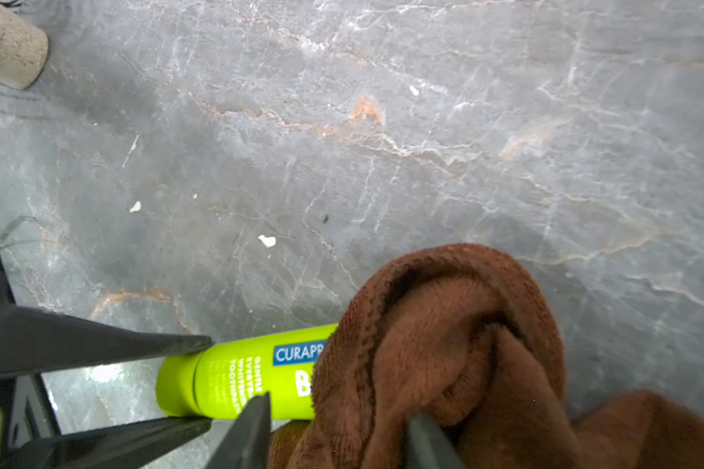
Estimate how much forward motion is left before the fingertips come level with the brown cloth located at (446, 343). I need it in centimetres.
0.8
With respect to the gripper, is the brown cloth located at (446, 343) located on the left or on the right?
right
